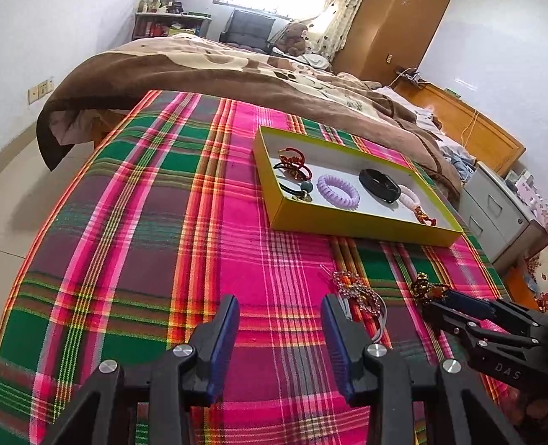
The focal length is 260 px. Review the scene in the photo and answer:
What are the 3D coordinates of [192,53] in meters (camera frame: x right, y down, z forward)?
(-0.308, -0.640, 0.783)

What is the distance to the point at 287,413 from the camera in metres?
0.114

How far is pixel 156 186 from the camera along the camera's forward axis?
21.4 cm

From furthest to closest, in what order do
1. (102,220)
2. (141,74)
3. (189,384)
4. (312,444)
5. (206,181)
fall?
(141,74) > (206,181) > (102,220) > (312,444) > (189,384)

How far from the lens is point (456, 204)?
1016mm

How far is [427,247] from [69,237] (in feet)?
1.240

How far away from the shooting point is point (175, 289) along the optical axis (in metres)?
0.152

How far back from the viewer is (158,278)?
15.2 cm

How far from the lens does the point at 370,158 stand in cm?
36.6

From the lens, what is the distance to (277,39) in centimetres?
228.3

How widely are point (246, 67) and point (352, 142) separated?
76.2cm

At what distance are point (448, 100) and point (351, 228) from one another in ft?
6.661

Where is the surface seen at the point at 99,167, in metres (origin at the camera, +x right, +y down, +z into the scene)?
(-0.169, -0.055, 0.204)

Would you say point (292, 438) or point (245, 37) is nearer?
point (292, 438)

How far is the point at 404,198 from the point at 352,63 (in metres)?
2.437

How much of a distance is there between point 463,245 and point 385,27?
235.6cm

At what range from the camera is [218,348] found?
79mm

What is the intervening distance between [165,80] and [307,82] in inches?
27.63

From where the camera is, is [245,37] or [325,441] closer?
[325,441]

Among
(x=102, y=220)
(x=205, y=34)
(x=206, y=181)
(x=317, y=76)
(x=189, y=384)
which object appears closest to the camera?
(x=189, y=384)

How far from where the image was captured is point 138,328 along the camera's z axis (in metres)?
0.123

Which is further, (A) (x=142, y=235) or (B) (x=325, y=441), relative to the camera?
(A) (x=142, y=235)

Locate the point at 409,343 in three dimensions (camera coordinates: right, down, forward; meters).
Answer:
(0.110, 0.098, 0.172)
